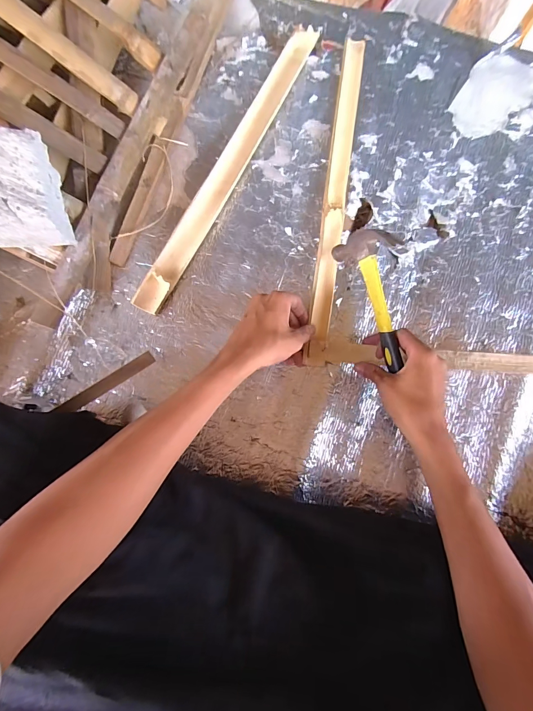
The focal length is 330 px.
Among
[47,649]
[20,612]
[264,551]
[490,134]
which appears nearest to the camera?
[20,612]

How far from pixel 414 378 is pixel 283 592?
258 mm

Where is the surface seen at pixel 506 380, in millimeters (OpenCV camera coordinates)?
(332, 35, 461)

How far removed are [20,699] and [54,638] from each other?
0.150 ft

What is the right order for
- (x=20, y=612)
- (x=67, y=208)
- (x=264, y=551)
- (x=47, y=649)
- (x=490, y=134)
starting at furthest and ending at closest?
(x=490, y=134)
(x=67, y=208)
(x=264, y=551)
(x=47, y=649)
(x=20, y=612)

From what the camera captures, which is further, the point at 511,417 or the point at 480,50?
the point at 480,50

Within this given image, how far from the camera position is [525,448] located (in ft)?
1.473

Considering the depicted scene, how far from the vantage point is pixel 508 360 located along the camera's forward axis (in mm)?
445

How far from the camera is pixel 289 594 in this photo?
32.2 centimetres

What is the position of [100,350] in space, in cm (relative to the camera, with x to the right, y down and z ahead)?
(-24.2, -0.8, 48.5)

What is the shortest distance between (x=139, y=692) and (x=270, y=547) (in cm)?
14.7

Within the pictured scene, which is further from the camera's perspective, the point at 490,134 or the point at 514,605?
the point at 490,134

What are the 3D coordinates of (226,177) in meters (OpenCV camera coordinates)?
(-0.060, -0.271, 0.507)

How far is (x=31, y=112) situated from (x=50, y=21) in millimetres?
150

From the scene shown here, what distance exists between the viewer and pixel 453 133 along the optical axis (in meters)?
0.517

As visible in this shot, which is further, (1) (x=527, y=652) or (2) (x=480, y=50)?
(2) (x=480, y=50)

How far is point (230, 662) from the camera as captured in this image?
0.937 feet

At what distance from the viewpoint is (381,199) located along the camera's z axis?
51.0 centimetres

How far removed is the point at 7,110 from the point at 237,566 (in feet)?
2.008

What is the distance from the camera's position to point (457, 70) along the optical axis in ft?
1.726

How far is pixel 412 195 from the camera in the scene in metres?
0.509

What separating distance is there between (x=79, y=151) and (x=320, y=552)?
0.588 meters

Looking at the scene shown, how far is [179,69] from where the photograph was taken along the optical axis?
1.631 ft
